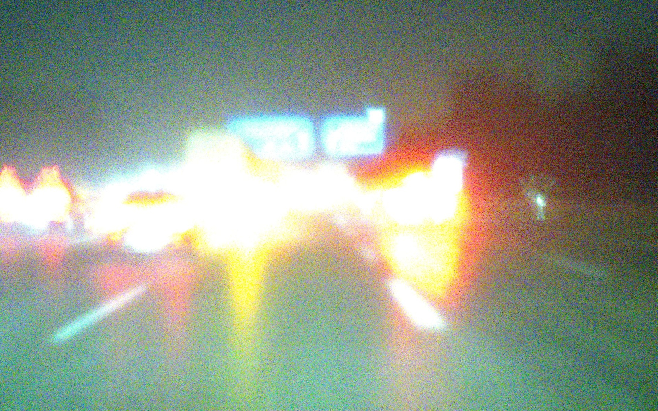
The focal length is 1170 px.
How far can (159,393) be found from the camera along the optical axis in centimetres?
869

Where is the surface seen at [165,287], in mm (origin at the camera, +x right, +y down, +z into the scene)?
(-2330, 1234, 16902)

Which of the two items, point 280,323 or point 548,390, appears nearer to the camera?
point 548,390

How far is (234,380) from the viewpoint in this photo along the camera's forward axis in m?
9.19

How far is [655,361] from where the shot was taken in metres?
10.3

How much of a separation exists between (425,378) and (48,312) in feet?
19.7

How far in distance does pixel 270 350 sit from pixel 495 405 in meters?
3.14

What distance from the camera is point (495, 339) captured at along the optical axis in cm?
1161

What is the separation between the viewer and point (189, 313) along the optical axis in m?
13.5

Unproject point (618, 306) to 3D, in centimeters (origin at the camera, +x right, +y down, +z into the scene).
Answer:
(379, 136, 1529)

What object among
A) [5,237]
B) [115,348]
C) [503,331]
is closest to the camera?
[115,348]

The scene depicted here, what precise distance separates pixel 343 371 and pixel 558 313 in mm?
4731

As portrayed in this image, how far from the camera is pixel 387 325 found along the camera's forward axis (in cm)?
1274

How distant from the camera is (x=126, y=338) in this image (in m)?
11.6

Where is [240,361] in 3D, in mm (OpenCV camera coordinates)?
(-751, 1377, 10159)

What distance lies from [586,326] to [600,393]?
12.6 feet

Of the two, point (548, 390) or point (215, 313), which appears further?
point (215, 313)

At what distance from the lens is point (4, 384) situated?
8.78m

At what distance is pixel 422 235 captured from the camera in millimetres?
38487

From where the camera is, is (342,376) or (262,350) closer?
(342,376)

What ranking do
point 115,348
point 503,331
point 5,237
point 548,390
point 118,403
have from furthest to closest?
point 5,237 > point 503,331 > point 115,348 > point 548,390 > point 118,403

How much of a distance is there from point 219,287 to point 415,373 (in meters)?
8.26

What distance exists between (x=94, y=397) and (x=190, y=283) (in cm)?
977
